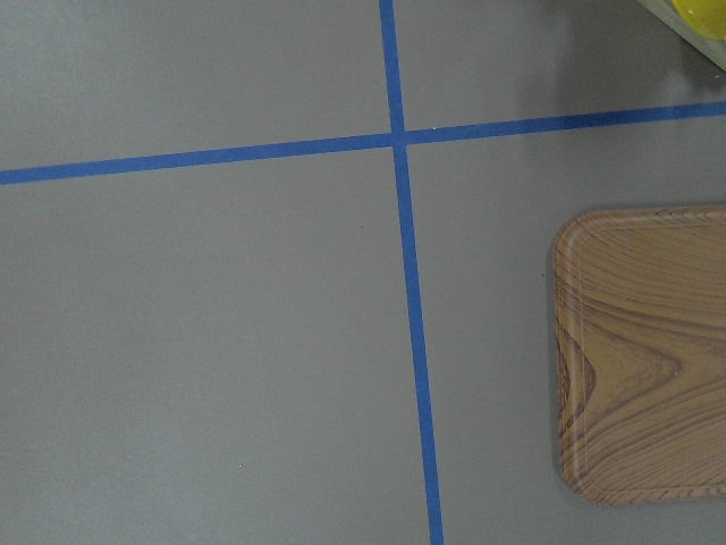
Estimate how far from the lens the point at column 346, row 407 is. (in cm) roughly 39.7 cm
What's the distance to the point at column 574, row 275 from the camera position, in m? roughly 0.378 m
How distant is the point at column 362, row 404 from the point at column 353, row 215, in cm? roughly 14.2 cm
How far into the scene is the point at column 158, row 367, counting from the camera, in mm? roughly 395 mm
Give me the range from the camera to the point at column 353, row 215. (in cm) roughly 39.0 cm
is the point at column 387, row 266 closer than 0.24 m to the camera nope
